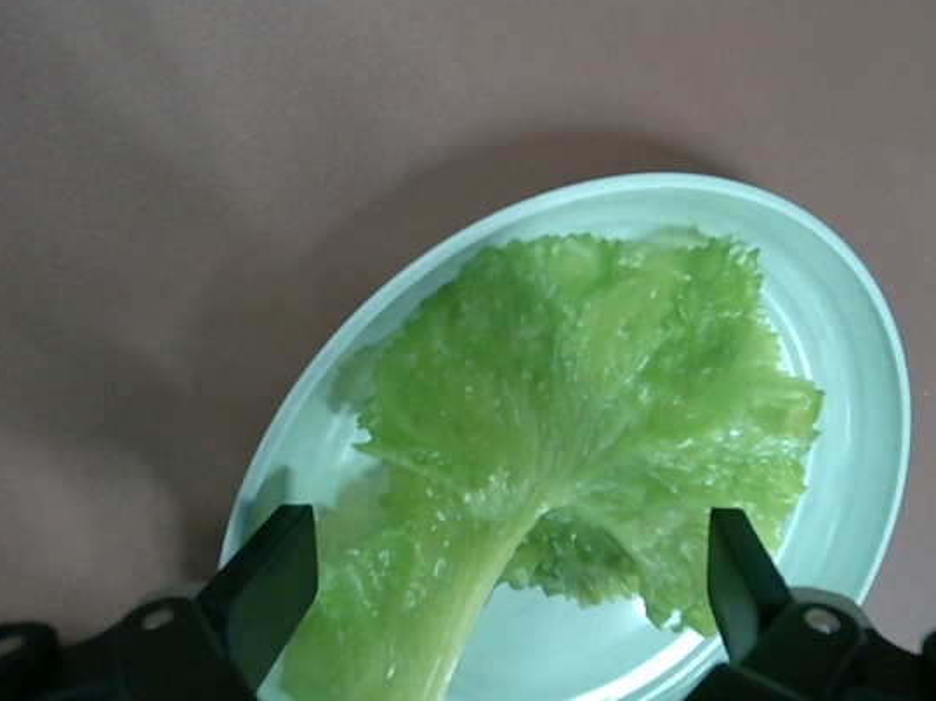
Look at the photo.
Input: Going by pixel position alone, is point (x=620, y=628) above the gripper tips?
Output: No.
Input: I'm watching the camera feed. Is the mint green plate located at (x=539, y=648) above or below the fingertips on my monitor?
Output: The mint green plate located at (x=539, y=648) appears below the fingertips in the image.
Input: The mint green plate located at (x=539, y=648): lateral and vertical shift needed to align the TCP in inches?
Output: Shift it 0 inches to the right and 2 inches down.
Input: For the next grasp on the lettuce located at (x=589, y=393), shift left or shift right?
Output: Right, I think.
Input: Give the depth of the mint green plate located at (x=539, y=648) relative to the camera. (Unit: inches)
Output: Estimated at 8 inches.
